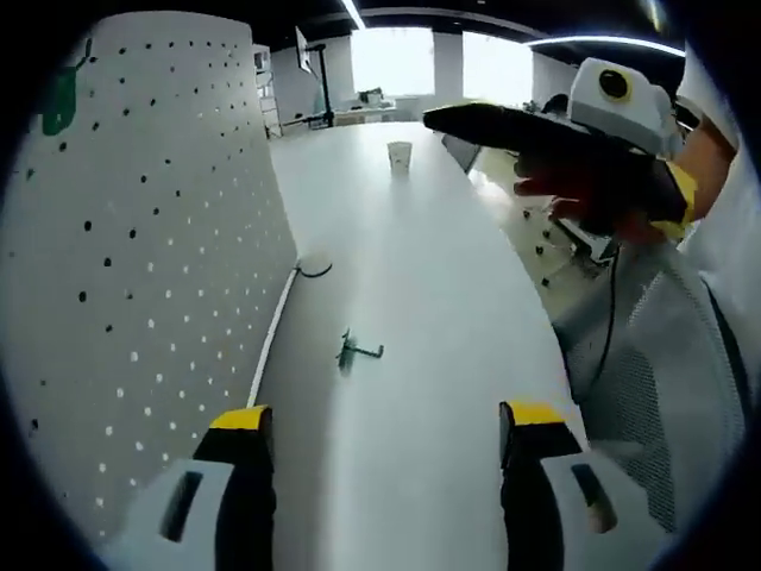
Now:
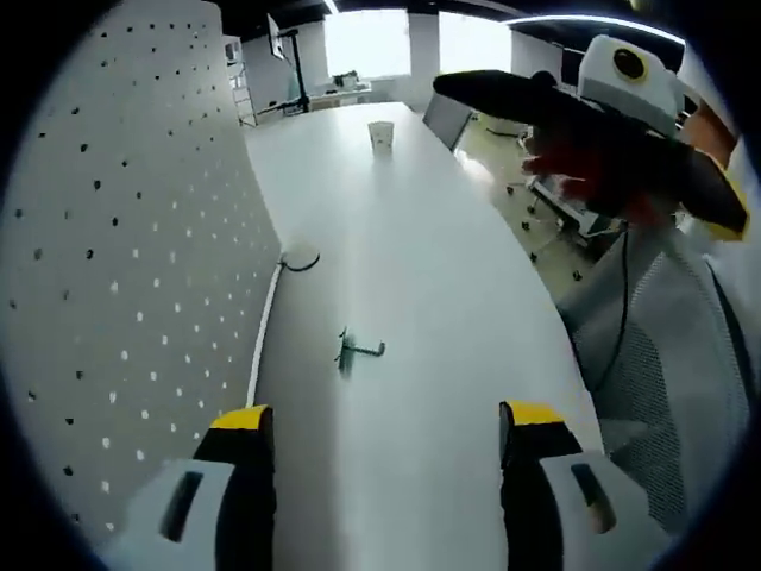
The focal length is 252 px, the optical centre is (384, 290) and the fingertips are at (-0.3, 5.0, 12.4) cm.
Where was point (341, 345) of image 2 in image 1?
[342, 344]
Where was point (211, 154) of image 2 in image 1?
[238, 164]
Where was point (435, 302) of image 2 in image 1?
[437, 312]
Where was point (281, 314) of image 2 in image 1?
[290, 318]
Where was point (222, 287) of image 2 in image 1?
[234, 299]
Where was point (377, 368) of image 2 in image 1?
[378, 369]
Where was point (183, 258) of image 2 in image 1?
[197, 270]
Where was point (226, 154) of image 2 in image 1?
[252, 165]
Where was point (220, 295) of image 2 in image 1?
[231, 306]
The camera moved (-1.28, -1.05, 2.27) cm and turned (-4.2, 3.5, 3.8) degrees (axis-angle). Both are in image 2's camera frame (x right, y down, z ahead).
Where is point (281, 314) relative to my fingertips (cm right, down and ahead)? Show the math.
In image 1: (290, 318)
Lens distortion: small
Corrected for the turn = (290, 318) rotated by (4.2, -3.5, -3.8) degrees = (274, 307)
Parallax in x = 274 - 281 = -7 px, too small to triangulate
Depth ≈ 28.3 cm
Right of the camera ≈ -12.3 cm
Down from the camera ≈ 2.9 cm
From the fingertips = (right, down, depth) - fingertips = (-12.3, 2.9, 28.3) - (-0.3, 5.0, 12.4) = (-12.0, -2.1, 15.9) cm
Between the fingers? no
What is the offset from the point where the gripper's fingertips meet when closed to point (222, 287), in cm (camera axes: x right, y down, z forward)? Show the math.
In image 1: (234, 299)
Lens distortion: too large to triangulate
Depth ≈ 19.3 cm
Right of the camera ≈ -14.5 cm
Down from the camera ≈ -0.3 cm
From the fingertips = (right, down, depth) - fingertips = (-14.5, -0.3, 19.3) - (-0.3, 5.0, 12.4) = (-14.2, -5.3, 6.9) cm
Between the fingers? no
